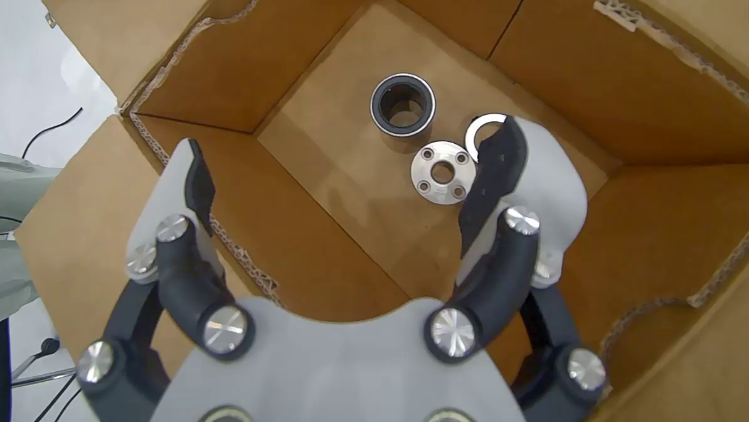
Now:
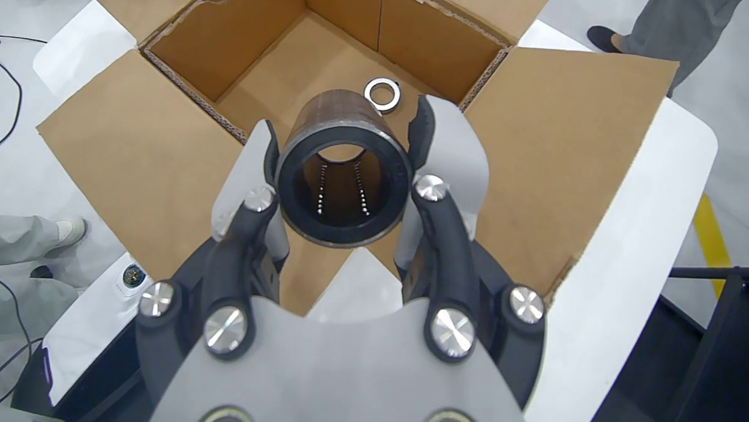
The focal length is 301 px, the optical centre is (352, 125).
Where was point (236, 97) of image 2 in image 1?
[279, 128]
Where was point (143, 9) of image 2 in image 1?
[123, 48]
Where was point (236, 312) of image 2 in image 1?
on the gripper
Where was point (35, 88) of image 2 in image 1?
hidden
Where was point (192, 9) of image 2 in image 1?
[192, 42]
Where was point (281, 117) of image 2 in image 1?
[338, 161]
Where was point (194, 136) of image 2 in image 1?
hidden
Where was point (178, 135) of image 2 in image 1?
hidden
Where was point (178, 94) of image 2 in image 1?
hidden
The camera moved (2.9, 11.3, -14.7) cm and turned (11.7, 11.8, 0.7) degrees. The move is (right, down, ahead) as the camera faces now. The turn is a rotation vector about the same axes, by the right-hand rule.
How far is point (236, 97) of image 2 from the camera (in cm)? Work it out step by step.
Match in image 1: (279, 128)
Lens distortion: small
Without the rotation = (279, 128) rotated by (-11.7, -11.8, -0.7) degrees = (206, 195)
Parallax in y = 195 − 97 = 98 px
Pixels from centre = 195 − 125 = 70 px
Depth = (focal length × move down − pixels from centre × move ahead) / parallax = (301 × 11.3 − 70 × (-14.7)) / 98 = (3401.3 − (-1029)) / 98 = 4430.3 / 98 = 45.2 cm
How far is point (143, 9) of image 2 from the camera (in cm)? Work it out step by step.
Match in image 1: (123, 48)
Lens distortion: small
Without the rotation = (123, 48) rotated by (-11.7, -11.8, -0.7) degrees = (15, 106)
Parallax in x = 15 − 143 = -128 px
Pixels from centre = 15 − 352 = -337 px
Depth = (focal length × move right − pixels from centre × move ahead) / parallax = (301 × 2.9 − (-337) × (-14.7)) / (-128) = (872.9 − 4953.9) / (-128) = -4081 / (-128) = 31.9 cm
